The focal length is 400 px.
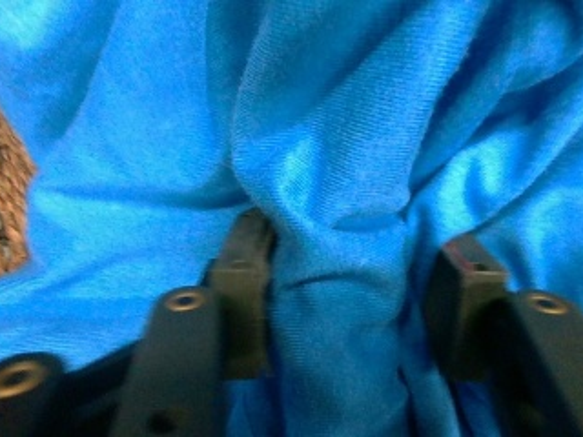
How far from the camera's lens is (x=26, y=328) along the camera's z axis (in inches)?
3.61

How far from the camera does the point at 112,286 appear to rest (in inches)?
3.68

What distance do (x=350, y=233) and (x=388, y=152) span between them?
0.060 ft

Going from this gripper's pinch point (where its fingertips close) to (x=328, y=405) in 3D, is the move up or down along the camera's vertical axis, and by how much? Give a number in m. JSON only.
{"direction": "down", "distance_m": 0.032}

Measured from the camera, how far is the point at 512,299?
0.068 meters

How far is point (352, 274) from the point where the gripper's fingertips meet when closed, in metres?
0.033

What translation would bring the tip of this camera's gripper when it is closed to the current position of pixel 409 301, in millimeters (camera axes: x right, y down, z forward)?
(14, 11, -24)

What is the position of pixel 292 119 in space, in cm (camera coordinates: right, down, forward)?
(0.0, -2.0, 8.1)

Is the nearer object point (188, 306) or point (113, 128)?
point (188, 306)

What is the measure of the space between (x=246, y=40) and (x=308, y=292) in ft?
0.180

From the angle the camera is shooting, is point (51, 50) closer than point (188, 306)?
No

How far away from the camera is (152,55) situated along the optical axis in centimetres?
8.9

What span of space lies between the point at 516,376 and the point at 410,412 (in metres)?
0.031

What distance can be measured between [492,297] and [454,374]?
0.017 metres

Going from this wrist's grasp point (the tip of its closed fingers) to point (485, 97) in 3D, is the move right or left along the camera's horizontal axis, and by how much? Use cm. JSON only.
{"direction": "right", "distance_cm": 2.8}

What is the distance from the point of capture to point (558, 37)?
0.077 m

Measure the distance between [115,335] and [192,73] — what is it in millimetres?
61

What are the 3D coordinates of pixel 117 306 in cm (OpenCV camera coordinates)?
(-4.0, 2.1, 9.3)

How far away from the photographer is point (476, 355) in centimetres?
7.4

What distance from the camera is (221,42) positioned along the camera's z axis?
0.085 metres

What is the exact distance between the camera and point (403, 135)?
0.076 m

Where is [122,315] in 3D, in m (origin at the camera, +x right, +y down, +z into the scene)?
(-0.039, 0.022, 0.092)

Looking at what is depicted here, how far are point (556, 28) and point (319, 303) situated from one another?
7.3 cm

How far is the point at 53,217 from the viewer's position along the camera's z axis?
0.095m
